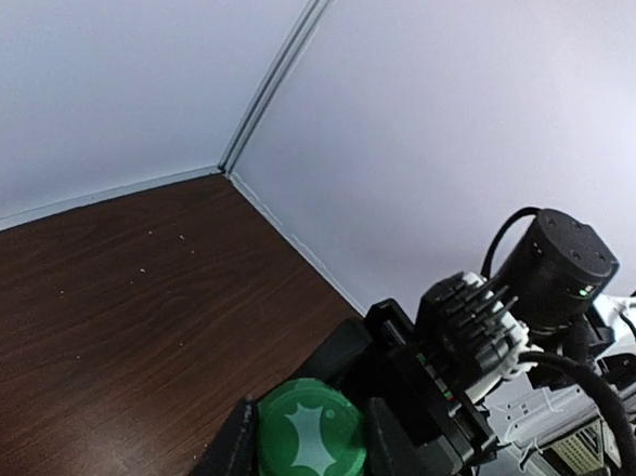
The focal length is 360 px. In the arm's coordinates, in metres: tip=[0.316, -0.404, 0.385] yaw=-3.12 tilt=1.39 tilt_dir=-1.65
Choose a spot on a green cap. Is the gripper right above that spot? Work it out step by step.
Green cap: at (311, 426)
Going straight down, the gripper lands at: (311, 416)
Offset right in the picture ≈ -0.005 m
Offset up in the picture ≈ -0.008 m
Picture right, in the arm's axes = (cos(yaw), sin(yaw)) = (cos(-3.12), sin(-3.12)) = (-1.000, -0.022)
Picture up, in the arm's axes = (-sin(yaw), cos(yaw)) = (0.022, -1.000)
Move = offset right · picture right + offset up · picture up = -0.005 · (-1.000, -0.022) + (-0.008) · (0.022, -1.000) = (0.005, 0.008) m
Goal = tip + move = (0.316, -0.404) + (0.005, 0.008) = (0.321, -0.396) m
Length of the move = √(0.005² + 0.008²) = 0.009 m
Lined up (within 0.02 m)? 0.009 < 0.02, so yes
